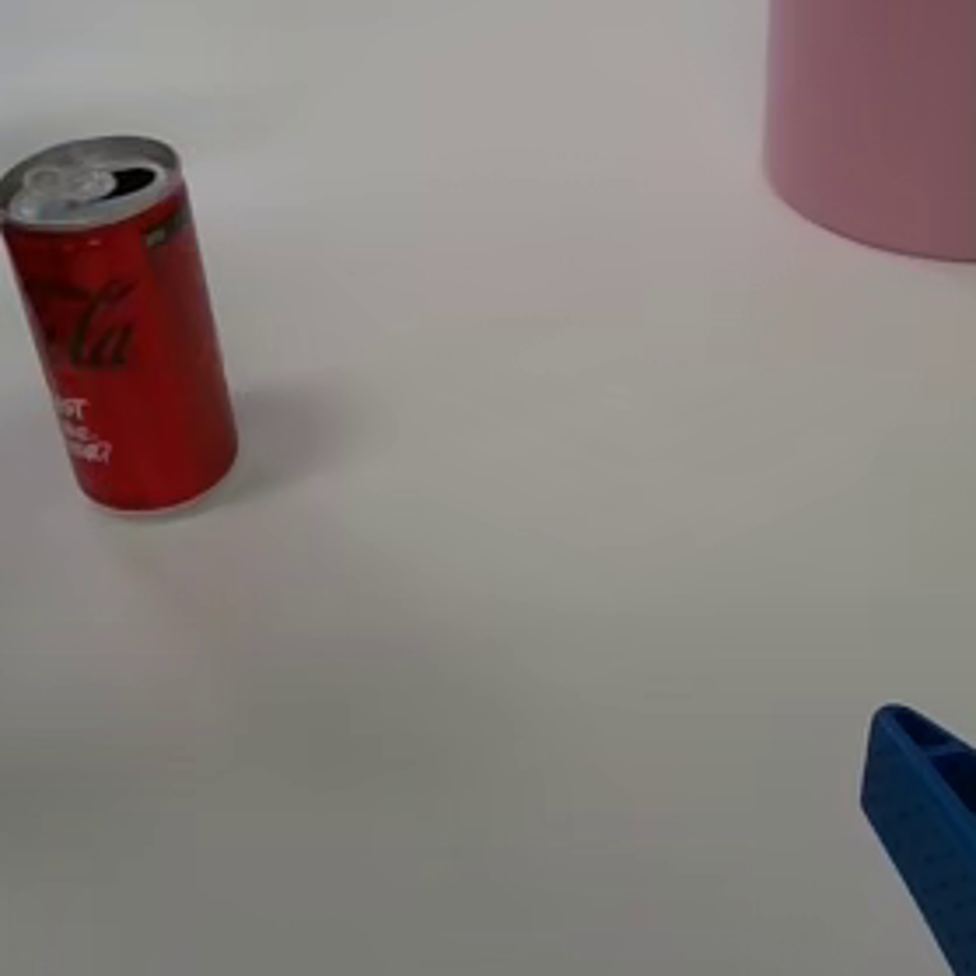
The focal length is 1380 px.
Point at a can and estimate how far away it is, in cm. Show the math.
Location: (113, 323)
Edge pixels: (78, 140), (159, 513)
Apparent size = sqrt((159 - 78)^2 + (513 - 140)^2) = 382 px
Real size ≈ 11.1 cm
Depth = focal length * real size / apparent size = 1380 * 11.1 / 382 = 40.1 cm
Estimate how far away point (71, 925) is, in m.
0.304
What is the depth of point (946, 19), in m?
0.433
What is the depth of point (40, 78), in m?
0.716
